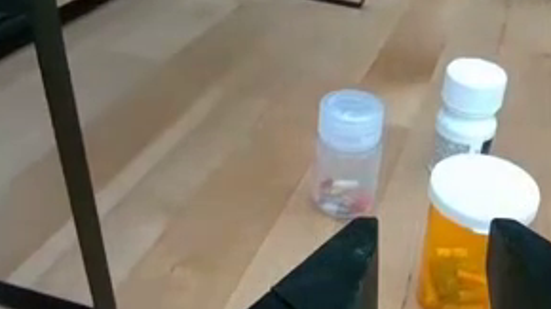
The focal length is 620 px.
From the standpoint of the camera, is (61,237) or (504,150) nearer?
(61,237)

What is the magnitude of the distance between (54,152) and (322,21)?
27.7cm

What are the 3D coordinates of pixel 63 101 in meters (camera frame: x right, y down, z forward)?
(-0.065, -0.017, 0.206)

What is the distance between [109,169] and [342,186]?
0.431 ft

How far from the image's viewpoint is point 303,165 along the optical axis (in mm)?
366

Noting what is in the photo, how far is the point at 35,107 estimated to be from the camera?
41.2 centimetres

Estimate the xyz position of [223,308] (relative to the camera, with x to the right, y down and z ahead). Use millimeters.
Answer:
(-21, 66, 273)

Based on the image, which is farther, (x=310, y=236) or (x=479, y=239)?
(x=310, y=236)

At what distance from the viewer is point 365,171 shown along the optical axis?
0.312 m

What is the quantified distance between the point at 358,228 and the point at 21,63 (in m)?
0.415

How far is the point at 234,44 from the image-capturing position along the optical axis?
50.7 cm

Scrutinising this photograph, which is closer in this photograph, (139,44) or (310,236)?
(310,236)

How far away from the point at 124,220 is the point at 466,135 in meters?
0.183

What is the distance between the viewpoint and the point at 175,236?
1.024 ft

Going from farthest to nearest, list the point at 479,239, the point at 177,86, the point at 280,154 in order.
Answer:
the point at 177,86
the point at 280,154
the point at 479,239

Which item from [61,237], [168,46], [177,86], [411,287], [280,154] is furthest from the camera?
[168,46]

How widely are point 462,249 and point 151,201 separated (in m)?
0.168

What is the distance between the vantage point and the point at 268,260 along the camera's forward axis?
298mm

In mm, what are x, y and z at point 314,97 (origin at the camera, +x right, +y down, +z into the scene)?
(29, -40, 438)

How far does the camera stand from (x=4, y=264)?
29.6 centimetres

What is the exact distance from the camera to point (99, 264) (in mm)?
248

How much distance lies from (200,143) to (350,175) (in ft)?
0.358

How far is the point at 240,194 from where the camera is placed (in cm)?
34.1
